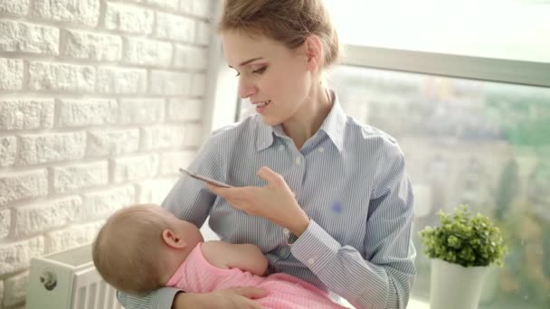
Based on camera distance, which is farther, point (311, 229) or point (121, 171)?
point (121, 171)

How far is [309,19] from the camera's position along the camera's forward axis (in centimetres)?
170

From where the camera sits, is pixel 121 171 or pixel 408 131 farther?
pixel 408 131

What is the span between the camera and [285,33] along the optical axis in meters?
1.65

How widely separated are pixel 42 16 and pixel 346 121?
925mm

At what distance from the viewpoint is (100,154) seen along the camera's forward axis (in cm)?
218

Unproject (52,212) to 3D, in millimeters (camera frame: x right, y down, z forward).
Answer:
(-700, 183, 1998)

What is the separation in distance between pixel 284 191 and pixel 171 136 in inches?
43.4

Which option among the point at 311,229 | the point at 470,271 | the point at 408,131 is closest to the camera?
the point at 311,229

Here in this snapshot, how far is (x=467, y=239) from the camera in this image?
90.0 inches

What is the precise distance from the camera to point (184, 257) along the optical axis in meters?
1.67

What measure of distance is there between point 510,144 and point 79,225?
5.52 feet

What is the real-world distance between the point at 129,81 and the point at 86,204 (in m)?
0.46

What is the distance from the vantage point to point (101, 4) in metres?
2.07

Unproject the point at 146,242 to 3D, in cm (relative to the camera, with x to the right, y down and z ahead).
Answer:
(-33, 22, 162)

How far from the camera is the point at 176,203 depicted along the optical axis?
1.85 meters

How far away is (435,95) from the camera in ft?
8.78

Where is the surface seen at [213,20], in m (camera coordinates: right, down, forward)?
(-0.27, -0.58, 2.76)

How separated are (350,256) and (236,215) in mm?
367

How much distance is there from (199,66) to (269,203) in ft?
4.20

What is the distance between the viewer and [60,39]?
6.27ft

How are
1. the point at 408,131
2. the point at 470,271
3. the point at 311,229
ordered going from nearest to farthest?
the point at 311,229
the point at 470,271
the point at 408,131
